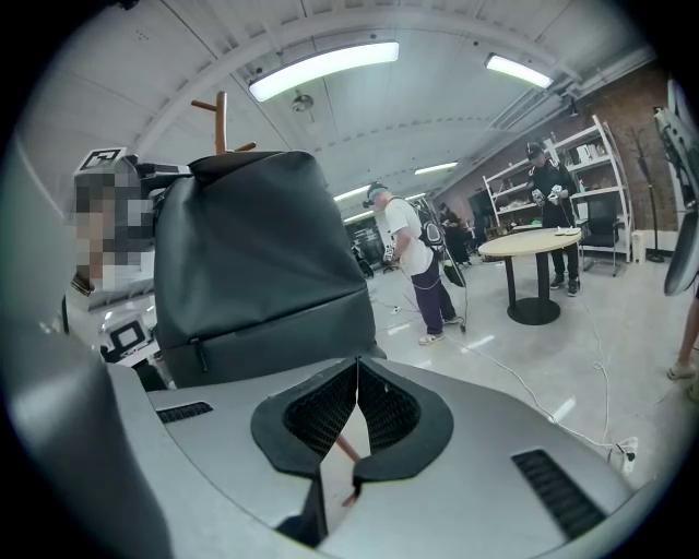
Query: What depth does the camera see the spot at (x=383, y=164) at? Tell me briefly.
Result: I'd say 10.4 ft.
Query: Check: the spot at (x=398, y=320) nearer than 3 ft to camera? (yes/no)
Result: no
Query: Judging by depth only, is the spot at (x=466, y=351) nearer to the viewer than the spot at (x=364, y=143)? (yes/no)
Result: yes
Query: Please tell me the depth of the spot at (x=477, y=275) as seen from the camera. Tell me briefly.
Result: The spot at (x=477, y=275) sits about 8.5 ft away.
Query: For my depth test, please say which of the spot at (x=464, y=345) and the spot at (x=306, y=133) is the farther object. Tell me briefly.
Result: The spot at (x=306, y=133) lies farther out.
